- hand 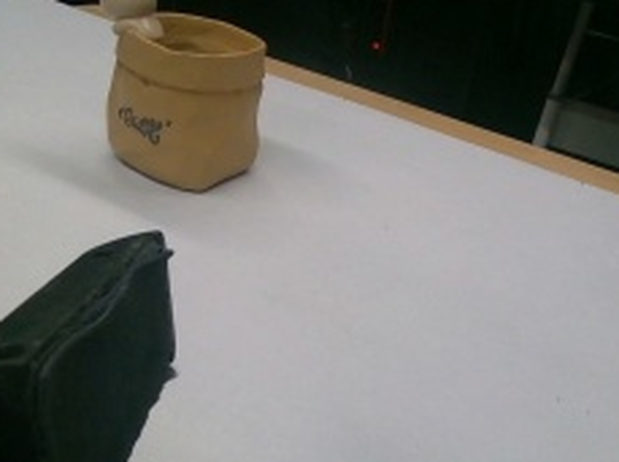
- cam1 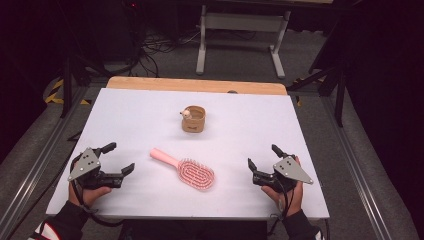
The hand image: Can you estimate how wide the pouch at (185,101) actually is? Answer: 7.9 cm.
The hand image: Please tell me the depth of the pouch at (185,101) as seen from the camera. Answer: 29.3 cm.
